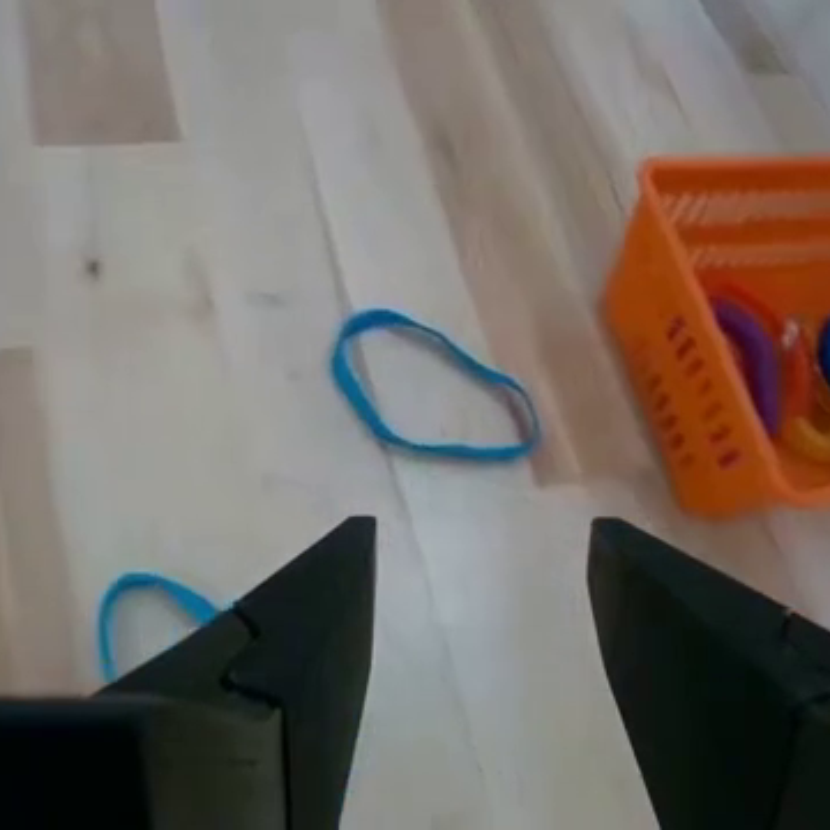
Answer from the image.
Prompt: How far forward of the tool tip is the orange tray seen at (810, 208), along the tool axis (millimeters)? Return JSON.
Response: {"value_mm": 180}

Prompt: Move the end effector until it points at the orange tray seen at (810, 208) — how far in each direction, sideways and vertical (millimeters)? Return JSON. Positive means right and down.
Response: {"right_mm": 130, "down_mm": -33}

